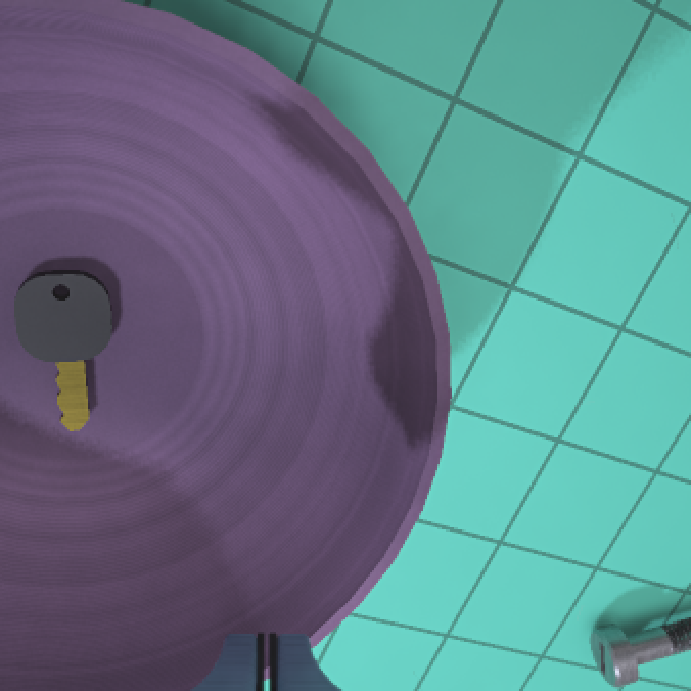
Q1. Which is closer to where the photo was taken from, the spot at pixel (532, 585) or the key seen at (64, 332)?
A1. the key seen at (64, 332)

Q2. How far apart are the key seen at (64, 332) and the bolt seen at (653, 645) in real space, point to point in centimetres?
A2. about 21.1 centimetres

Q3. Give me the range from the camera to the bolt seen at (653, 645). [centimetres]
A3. about 28.6 centimetres

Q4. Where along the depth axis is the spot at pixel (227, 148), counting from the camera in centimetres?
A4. about 18.3 centimetres

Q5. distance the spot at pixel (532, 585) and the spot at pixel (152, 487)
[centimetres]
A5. about 13.0 centimetres

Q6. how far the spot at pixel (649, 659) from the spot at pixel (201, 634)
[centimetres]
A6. about 15.6 centimetres

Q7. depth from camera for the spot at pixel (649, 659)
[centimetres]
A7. about 28.6 centimetres

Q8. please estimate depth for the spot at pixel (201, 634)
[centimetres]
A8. about 21.2 centimetres

